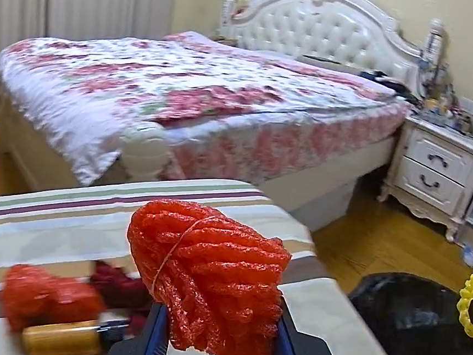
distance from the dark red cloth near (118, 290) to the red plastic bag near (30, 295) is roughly 67mm
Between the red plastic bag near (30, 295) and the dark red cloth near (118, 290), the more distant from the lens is the dark red cloth.
